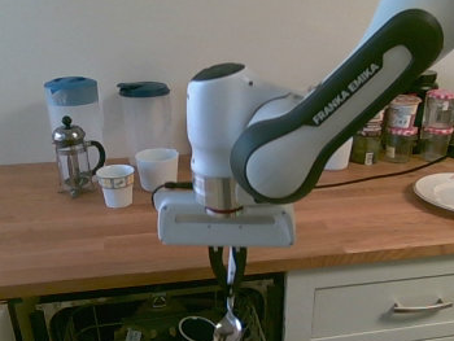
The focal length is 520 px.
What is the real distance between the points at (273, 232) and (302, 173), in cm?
19.2
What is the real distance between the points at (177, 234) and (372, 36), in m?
0.390
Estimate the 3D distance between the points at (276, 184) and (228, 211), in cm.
16.4
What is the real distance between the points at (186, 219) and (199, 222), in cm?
1.9
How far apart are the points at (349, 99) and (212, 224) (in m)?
0.296
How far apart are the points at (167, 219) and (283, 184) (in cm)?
24.1
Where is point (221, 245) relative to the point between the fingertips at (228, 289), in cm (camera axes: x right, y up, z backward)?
-1.0, 7.3, 5.5
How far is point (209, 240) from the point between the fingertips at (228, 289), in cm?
10.8
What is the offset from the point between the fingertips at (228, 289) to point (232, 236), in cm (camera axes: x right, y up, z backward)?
0.7, 8.7, 7.4
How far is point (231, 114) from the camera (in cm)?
63.9
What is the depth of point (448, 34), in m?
0.515
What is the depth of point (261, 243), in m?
0.752
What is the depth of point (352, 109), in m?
0.532
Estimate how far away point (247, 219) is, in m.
0.738
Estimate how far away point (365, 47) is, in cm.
51.3
